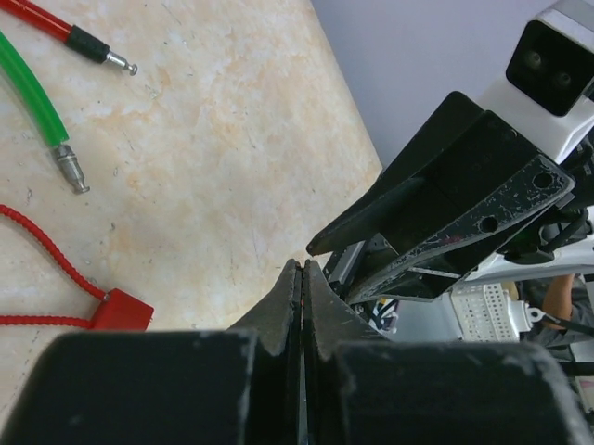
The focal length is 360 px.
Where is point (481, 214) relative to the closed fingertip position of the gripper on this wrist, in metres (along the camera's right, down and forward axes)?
(0.090, -0.023, 0.033)

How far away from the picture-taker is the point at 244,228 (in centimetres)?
37.2

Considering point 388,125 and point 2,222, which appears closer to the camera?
point 2,222

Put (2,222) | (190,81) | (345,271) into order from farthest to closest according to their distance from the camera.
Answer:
(345,271), (190,81), (2,222)

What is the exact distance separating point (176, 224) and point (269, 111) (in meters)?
0.217

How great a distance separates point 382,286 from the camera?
7.36 inches

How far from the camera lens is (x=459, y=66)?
64.1 centimetres

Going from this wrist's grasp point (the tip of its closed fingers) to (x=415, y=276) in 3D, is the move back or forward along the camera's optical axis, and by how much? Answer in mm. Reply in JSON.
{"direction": "forward", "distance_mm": 65}

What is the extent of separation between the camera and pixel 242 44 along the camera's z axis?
442 millimetres

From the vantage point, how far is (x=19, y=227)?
0.213 meters

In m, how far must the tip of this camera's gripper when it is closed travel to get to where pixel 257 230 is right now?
0.244

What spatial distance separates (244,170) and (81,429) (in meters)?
0.373

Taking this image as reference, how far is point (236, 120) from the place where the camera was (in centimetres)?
39.9

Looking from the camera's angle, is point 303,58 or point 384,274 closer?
point 384,274

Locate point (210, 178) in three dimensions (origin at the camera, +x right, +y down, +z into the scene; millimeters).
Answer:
(-88, -43, 348)

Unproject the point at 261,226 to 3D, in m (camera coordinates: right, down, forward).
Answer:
(-0.044, 0.004, 0.394)

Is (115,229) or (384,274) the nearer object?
(384,274)

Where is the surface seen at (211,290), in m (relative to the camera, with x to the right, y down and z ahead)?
(-0.080, 0.060, 0.319)

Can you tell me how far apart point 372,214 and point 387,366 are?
0.174m

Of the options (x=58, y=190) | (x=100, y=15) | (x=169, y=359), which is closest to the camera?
(x=169, y=359)

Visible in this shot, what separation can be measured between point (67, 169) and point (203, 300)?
0.474 feet

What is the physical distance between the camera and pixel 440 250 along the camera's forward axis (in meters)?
0.180

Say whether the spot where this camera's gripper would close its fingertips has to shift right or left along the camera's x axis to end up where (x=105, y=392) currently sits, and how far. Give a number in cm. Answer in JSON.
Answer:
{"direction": "left", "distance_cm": 1.8}

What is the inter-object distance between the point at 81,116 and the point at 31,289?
0.413 feet

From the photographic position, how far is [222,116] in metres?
0.382

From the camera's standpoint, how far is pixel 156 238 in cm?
28.7

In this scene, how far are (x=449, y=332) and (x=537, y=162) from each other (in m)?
0.774
